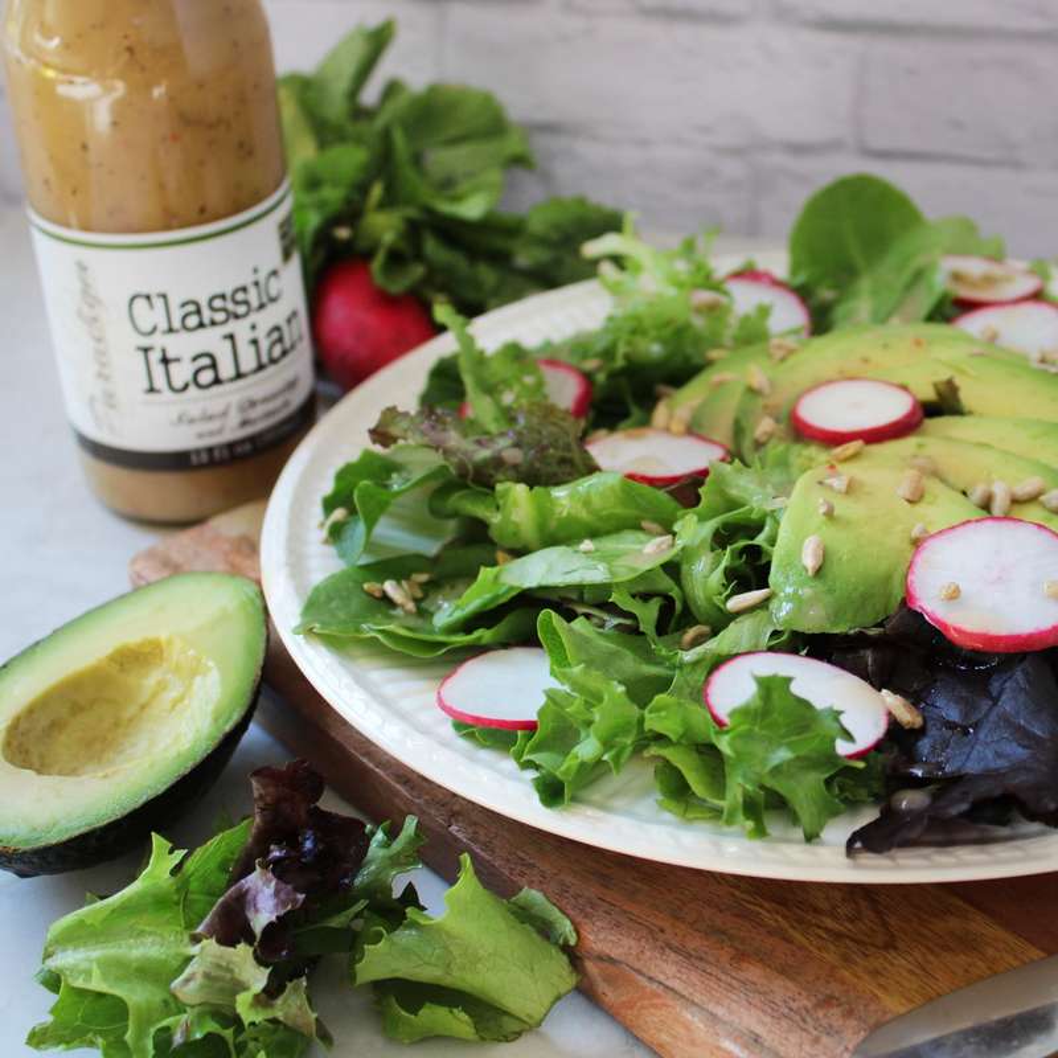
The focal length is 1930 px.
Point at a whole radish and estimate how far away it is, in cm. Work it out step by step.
Position in the image: (363, 323)
Edge pixels: (316, 290), (406, 352)
Size in the image = √((406 - 316)² + (352 - 290)²) = 109 px
Physical size ≈ 3.3 cm
Depth = focal length × physical size / size in the image = 1930 × 3.3 / 109 = 58.4 cm
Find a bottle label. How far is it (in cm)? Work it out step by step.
Position in the image: (180, 337)
Edge pixels: (48, 316), (310, 359)
Size in the image = √((310 - 48)² + (359 - 316)²) = 266 px
Physical size ≈ 6.8 cm
Depth = focal length × physical size / size in the image = 1930 × 6.8 / 266 = 49.3 cm
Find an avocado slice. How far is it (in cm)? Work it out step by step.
Position in the image: (895, 365)
Edge pixels: (742, 389), (1057, 378)
Size in the image = √((1057 - 742)² + (389 - 378)²) = 315 px
Physical size ≈ 7.7 cm
Depth = focal length × physical size / size in the image = 1930 × 7.7 / 315 = 47.2 cm
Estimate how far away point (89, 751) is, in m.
0.425
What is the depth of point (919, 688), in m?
0.392
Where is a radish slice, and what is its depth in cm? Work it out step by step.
Position in the image: (807, 688)
Edge pixels: (713, 672), (888, 716)
Size in the image = √((888 - 713)² + (716 - 672)²) = 180 px
Physical size ≈ 3.6 cm
Depth = focal length × physical size / size in the image = 1930 × 3.6 / 180 = 38.6 cm
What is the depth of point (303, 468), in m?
0.480
